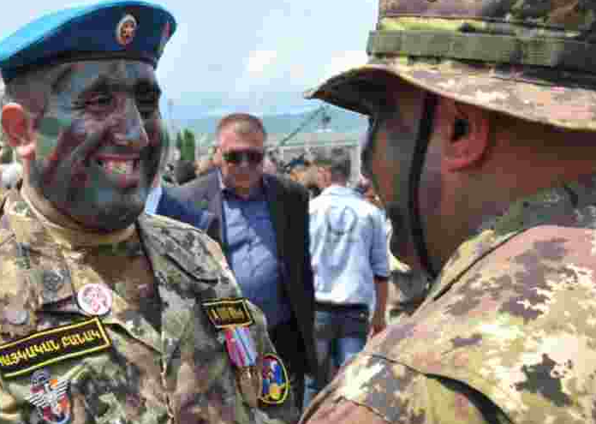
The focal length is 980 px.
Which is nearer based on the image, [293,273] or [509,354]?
[509,354]

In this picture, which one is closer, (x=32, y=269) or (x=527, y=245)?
(x=527, y=245)

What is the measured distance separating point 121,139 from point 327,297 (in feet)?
15.2

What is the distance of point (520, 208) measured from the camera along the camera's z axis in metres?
1.67

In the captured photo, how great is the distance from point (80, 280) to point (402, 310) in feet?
20.8

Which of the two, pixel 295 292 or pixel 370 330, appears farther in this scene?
pixel 370 330

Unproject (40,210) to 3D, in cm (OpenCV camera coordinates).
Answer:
(-76, -1, 286)

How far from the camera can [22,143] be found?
289 cm

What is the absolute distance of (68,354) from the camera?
2605mm

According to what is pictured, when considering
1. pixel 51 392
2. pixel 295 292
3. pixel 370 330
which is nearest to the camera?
pixel 51 392

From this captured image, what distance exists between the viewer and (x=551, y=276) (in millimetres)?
1528

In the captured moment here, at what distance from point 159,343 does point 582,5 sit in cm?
153

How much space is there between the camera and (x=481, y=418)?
1.41m

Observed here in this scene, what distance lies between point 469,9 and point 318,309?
5784 mm

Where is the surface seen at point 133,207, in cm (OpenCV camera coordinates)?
(-48, -1, 285)

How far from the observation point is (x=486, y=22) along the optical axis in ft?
5.65

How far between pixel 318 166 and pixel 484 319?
7.83m

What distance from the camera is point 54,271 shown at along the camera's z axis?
108 inches

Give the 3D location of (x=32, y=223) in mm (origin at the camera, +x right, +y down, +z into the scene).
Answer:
(-766, 35, 2804)

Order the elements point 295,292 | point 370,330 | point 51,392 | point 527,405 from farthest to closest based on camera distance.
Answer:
1. point 370,330
2. point 295,292
3. point 51,392
4. point 527,405

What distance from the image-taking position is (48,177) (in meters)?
2.83

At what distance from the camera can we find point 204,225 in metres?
5.12

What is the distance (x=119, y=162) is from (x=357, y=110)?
104 cm
